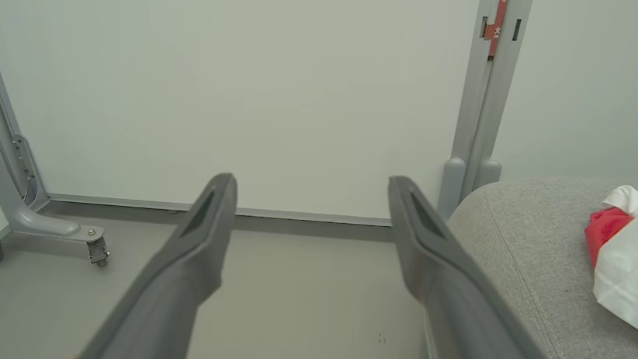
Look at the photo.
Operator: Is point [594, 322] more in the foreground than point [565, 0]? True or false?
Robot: True
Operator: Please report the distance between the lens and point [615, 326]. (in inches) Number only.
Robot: 11.6
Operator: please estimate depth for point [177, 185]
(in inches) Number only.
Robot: 33.7
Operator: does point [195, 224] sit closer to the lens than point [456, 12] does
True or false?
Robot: True
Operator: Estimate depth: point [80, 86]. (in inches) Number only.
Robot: 29.7
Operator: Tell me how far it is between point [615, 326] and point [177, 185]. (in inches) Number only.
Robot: 31.0
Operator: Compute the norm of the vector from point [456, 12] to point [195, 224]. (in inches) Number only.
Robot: 26.3
